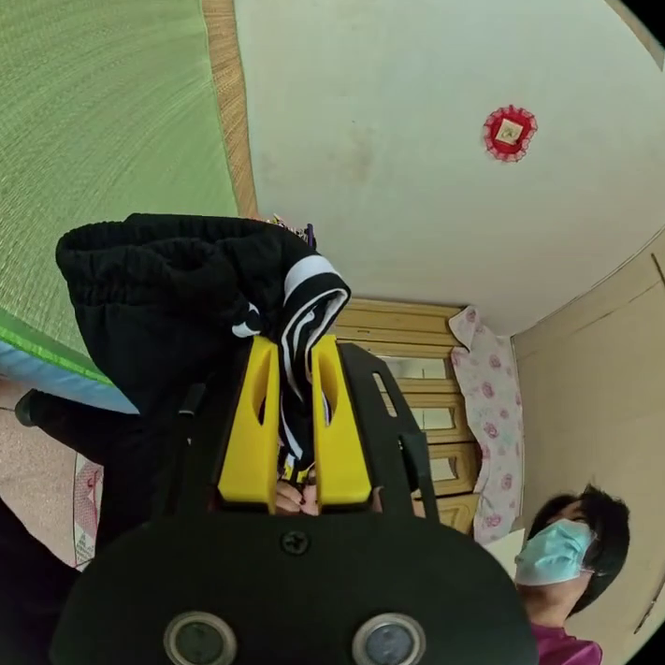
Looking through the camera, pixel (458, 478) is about 264.7 cm away.
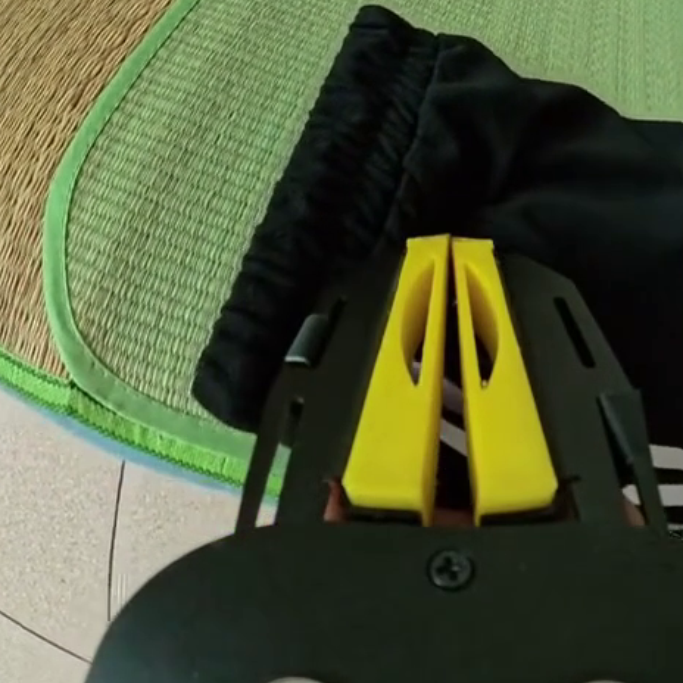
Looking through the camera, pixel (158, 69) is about 31.1 cm away.
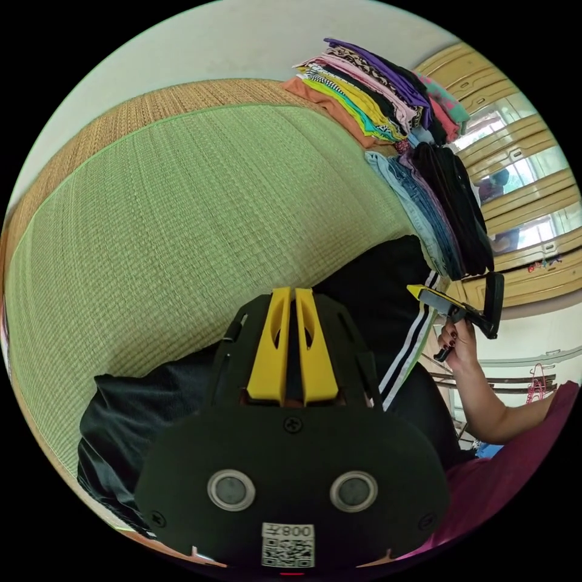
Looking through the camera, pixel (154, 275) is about 26.8 cm away.
